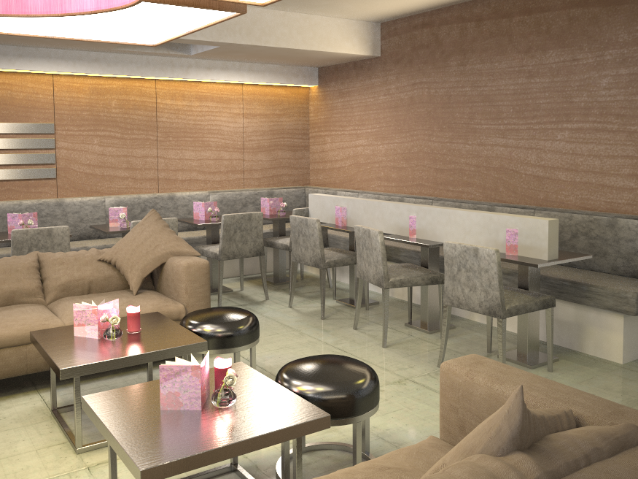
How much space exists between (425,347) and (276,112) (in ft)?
12.2

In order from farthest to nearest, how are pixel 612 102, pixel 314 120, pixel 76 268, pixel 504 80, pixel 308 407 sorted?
pixel 314 120, pixel 504 80, pixel 612 102, pixel 76 268, pixel 308 407

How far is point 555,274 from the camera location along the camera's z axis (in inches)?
168

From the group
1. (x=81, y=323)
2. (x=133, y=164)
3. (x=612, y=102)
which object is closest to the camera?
(x=81, y=323)

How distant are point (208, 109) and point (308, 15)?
1566 mm

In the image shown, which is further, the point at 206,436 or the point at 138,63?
the point at 138,63

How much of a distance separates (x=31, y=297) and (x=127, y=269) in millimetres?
562

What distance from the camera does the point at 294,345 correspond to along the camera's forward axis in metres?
4.34

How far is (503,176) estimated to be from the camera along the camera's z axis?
513cm

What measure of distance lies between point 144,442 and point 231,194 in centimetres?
482

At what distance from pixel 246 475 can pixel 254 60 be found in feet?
15.6

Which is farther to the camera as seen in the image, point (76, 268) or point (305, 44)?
point (305, 44)

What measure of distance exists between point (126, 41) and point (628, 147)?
325 cm

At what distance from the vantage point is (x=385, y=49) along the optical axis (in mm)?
6150

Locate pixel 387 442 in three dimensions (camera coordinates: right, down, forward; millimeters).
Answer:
(305, 898, 2951)

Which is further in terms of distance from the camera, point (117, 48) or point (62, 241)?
point (117, 48)

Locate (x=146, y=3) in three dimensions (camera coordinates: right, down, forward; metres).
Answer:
(-0.70, -0.96, 2.57)

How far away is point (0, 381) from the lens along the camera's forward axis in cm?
372

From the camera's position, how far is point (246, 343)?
131 inches

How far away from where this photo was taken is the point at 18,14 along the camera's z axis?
277cm

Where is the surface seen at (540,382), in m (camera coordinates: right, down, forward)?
(0.65, 0.42, 1.93)

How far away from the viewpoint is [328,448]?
2884 millimetres

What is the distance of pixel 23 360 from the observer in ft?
11.2
